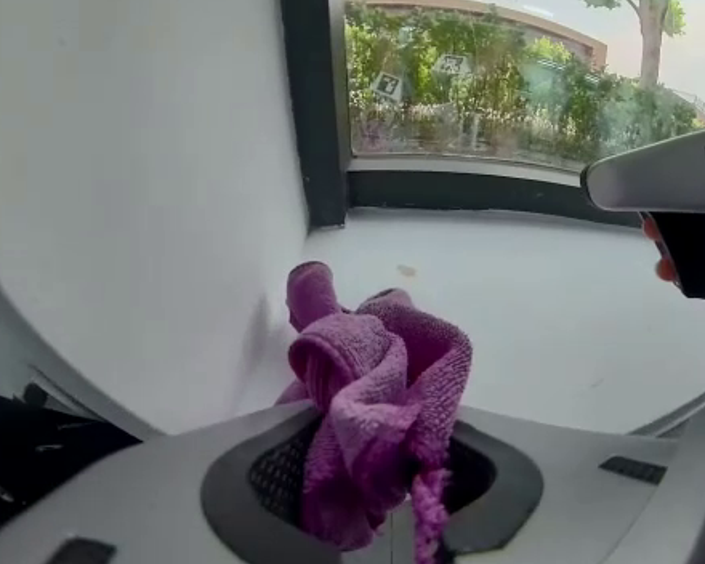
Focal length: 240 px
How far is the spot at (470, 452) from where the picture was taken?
~61 mm

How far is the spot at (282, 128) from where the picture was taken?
~191 mm

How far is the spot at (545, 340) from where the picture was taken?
~165 mm

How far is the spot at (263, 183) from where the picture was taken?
~170 mm

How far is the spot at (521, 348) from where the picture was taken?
~162 mm

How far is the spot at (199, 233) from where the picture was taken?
~105 mm

